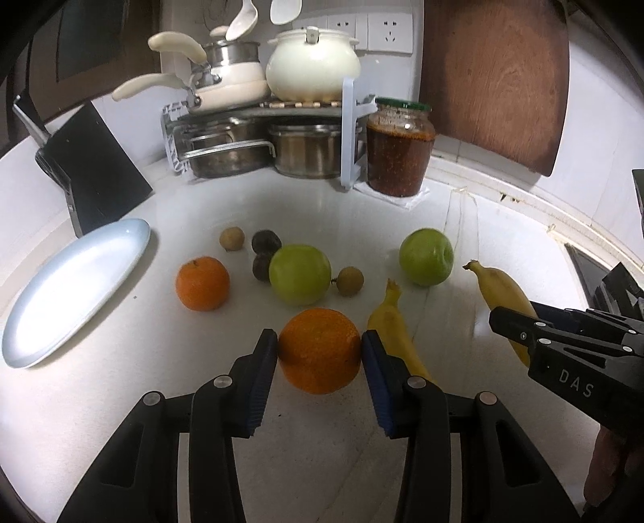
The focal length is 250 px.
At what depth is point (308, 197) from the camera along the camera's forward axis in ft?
1.127

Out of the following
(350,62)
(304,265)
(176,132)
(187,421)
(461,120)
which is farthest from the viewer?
(176,132)

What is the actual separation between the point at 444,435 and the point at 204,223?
33.1 centimetres

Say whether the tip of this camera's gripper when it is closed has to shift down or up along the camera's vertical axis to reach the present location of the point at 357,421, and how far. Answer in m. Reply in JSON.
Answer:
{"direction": "down", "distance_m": 0.057}

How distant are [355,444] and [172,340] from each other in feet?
0.514

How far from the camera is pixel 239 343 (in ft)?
0.570

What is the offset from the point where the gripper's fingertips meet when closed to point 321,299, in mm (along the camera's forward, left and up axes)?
(74, -2, 13)

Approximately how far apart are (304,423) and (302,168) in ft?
1.193

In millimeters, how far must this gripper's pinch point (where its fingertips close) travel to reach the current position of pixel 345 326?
21

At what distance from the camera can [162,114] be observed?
34.6 centimetres

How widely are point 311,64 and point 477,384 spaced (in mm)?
425

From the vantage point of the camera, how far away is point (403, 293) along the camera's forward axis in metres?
0.209

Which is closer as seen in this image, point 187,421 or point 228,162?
point 187,421

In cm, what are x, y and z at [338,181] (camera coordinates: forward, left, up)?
(38.7, -3.2, 15.1)

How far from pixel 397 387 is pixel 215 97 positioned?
46.9 centimetres

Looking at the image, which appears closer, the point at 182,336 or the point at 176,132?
the point at 182,336

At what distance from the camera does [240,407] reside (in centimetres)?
6.6

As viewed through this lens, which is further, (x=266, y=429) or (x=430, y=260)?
(x=430, y=260)

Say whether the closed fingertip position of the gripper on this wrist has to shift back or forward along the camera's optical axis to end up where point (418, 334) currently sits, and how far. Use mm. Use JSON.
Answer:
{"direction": "forward", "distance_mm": 48}

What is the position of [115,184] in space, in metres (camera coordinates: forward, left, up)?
(0.299, 0.351, 0.155)

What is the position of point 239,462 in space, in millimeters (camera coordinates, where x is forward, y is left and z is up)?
(110, 47, -113)

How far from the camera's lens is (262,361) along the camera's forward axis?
89 millimetres

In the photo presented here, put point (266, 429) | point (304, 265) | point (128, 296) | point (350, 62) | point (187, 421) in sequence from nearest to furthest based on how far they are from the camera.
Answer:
1. point (187, 421)
2. point (266, 429)
3. point (304, 265)
4. point (128, 296)
5. point (350, 62)

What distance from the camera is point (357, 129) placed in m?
0.293

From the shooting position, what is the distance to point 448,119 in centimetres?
31.7

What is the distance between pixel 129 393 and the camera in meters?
0.132

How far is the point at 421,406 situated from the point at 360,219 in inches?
10.25
